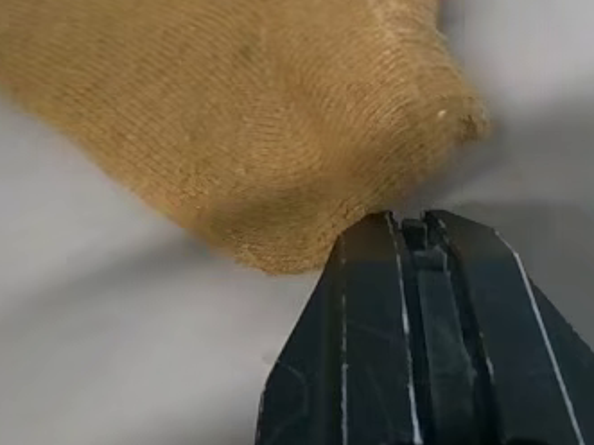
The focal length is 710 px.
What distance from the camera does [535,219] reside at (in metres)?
0.10

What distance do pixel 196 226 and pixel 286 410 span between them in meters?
0.04

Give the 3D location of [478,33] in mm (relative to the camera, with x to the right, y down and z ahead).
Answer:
(30, -32, 115)

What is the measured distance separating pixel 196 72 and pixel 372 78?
2.8cm

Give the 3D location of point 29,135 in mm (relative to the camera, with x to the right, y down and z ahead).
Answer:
(-41, -14, 111)

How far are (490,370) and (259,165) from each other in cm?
4.8

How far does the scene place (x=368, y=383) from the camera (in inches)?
2.43

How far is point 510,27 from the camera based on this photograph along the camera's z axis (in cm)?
11.5

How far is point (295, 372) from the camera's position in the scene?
65 millimetres

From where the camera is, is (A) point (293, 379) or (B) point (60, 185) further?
(B) point (60, 185)

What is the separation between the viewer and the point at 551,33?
11.4 centimetres

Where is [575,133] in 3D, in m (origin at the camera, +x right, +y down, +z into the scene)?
(0.043, -0.014, 0.107)

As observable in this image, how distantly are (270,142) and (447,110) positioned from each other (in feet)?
0.08

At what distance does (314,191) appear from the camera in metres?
0.10

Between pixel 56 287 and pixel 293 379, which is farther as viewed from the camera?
pixel 56 287

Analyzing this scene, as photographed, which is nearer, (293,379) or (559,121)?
(293,379)

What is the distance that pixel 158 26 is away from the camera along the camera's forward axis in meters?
0.11

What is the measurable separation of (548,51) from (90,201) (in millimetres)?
77

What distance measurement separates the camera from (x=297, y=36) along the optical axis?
0.10 metres

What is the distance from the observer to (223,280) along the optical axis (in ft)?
0.33
